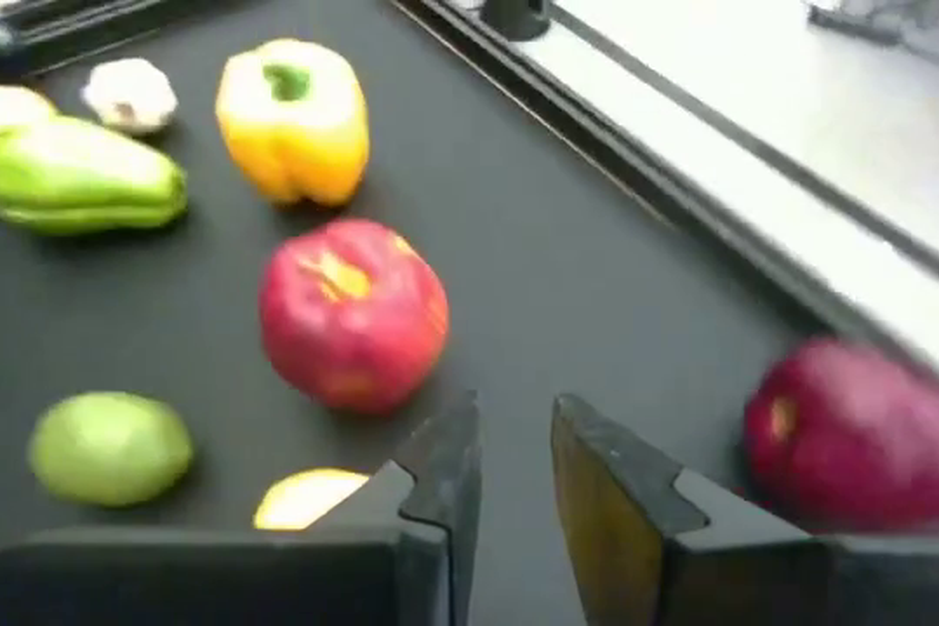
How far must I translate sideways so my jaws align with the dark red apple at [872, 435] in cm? Approximately 13.5 cm to the right.
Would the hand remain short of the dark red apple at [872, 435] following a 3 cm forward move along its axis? Yep
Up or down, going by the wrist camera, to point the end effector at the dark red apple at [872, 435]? Move the hand down.
